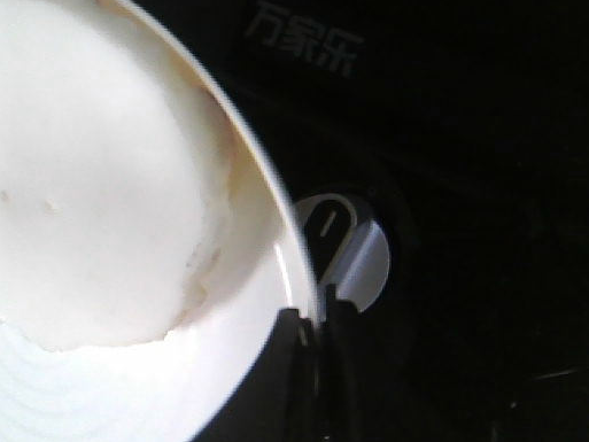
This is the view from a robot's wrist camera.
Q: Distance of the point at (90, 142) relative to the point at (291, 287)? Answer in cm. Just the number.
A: 5.2
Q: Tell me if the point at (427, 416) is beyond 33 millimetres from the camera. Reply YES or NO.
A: YES.
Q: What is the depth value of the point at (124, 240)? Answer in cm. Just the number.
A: 12.4
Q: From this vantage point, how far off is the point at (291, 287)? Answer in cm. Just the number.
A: 12.6
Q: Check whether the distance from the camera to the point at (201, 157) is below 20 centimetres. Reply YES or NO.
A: YES.
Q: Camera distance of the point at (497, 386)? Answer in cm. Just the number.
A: 18.5
